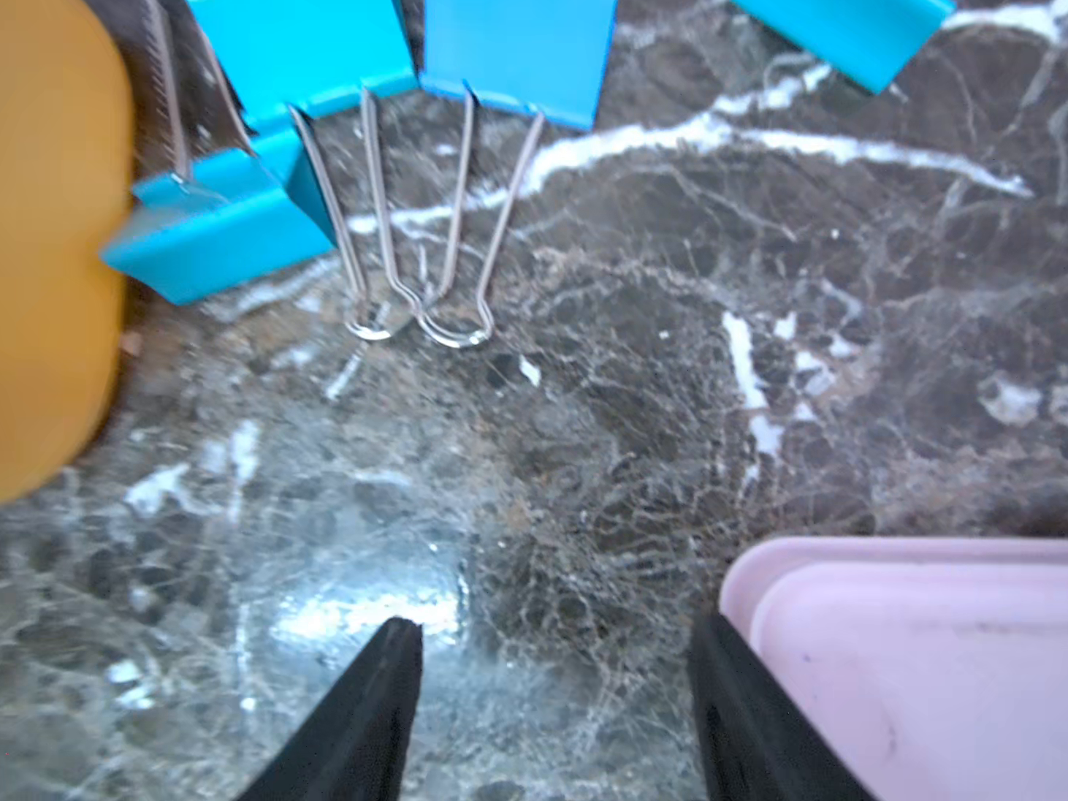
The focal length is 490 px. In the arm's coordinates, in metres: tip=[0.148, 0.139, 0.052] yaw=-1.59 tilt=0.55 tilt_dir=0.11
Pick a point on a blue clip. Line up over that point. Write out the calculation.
Blue clip: pixel (521, 19)
Spot straight below the gripper: (563, 570)
Error right in the image ≈ -0.011 m
Error up in the image ≈ 0.139 m
Image right, in the arm's axes = (cos(yaw), sin(yaw)) = (cos(-1.59), sin(-1.59)) = (-0.019, -1.000)
Image up, in the arm's axes = (-sin(yaw), cos(yaw)) = (1.000, -0.019)
Move = error right · image right + error up · image up = -0.011 · (-0.019, -1.000) + 0.139 · (1.000, -0.019) = (0.139, 0.008) m
New position = tip + move = (0.148, 0.139) + (0.139, 0.008) = (0.287, 0.147) m
Distance to move = √(0.139² + 0.008²) = 0.139 m
Lined up already (within 0.02 m)? 0.139 ≥ 0.02, so no
